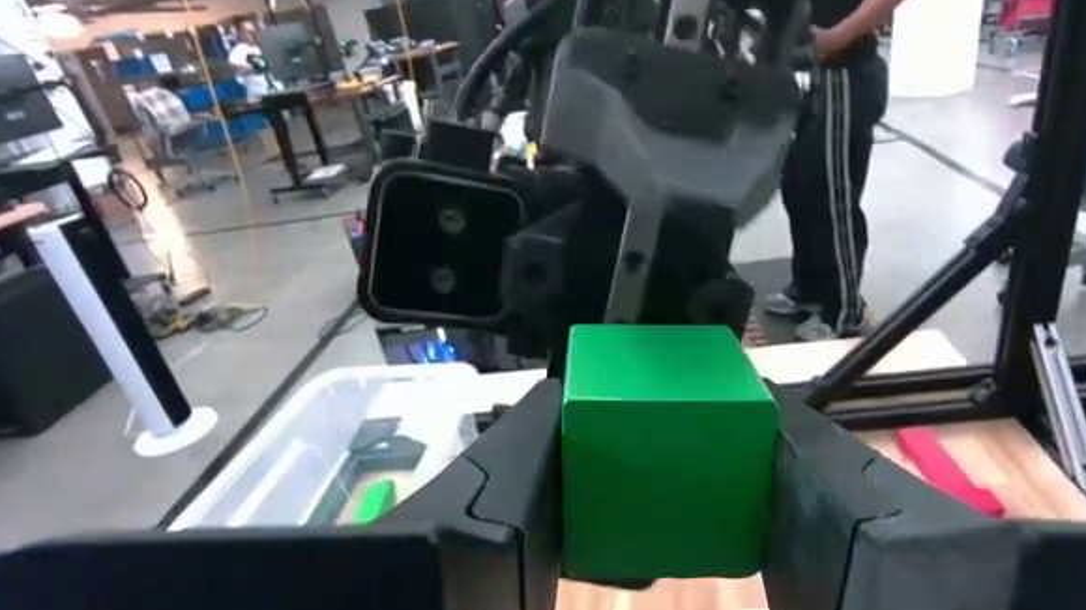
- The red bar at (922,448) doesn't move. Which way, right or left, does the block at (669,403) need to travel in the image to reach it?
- right
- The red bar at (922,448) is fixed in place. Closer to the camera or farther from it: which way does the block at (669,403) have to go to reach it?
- farther
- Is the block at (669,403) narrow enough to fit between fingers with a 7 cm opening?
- yes
